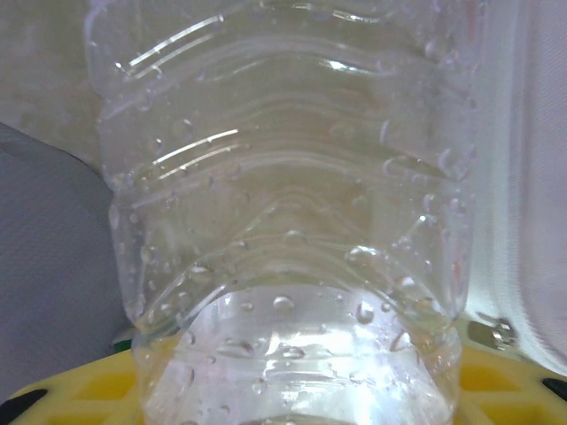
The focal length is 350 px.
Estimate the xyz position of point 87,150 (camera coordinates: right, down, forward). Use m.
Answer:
(-0.160, -0.051, 0.275)

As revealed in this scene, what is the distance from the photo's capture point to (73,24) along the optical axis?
0.946 ft

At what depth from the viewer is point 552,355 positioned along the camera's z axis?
0.148 metres

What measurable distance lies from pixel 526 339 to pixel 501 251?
0.040 metres

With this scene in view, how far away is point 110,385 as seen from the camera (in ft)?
0.235

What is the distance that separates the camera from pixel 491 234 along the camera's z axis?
0.171m

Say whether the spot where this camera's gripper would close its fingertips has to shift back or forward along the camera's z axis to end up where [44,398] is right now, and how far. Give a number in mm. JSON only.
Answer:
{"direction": "back", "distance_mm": 32}

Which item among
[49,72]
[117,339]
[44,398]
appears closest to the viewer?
[44,398]

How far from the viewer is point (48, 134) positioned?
0.280m

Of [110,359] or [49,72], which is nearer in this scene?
[110,359]

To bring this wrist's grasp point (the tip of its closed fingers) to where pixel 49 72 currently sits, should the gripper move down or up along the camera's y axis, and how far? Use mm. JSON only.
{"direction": "up", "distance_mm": 155}

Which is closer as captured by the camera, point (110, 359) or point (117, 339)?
point (110, 359)

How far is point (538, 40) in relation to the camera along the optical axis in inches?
6.45

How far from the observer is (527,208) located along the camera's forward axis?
15.7 cm

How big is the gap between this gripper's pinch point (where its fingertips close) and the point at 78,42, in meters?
0.317

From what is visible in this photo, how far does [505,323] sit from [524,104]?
4.13 inches

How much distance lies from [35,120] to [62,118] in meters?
0.023

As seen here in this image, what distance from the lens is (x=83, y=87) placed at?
0.923 feet

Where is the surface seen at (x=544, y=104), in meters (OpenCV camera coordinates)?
(0.121, -0.051, 0.160)

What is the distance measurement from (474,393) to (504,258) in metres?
0.124

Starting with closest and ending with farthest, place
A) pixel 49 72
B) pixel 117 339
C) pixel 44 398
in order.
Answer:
pixel 44 398, pixel 117 339, pixel 49 72

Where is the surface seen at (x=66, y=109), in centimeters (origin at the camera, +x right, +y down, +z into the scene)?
(-18.1, -8.5, 28.1)

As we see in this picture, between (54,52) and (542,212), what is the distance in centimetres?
36.4

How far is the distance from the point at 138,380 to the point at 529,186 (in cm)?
17.4

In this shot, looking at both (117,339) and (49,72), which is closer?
(117,339)

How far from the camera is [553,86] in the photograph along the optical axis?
160 millimetres

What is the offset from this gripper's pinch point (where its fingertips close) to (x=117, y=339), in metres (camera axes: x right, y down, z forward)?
(-0.110, 0.045, 0.127)
